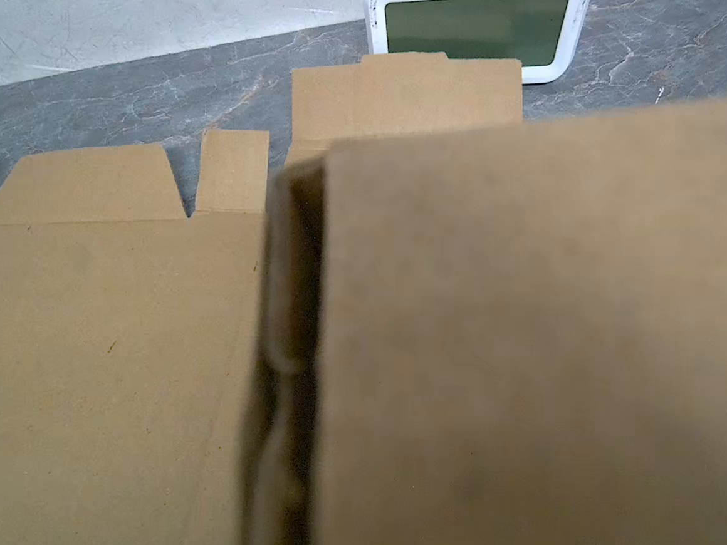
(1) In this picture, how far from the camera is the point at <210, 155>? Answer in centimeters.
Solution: 26
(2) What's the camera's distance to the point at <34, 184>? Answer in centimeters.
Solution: 29
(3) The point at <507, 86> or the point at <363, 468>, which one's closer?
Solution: point at <363, 468>
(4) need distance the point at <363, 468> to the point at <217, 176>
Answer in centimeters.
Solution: 21
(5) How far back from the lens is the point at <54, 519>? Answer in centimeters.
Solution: 19
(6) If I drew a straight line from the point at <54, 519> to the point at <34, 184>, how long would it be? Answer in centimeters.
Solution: 21
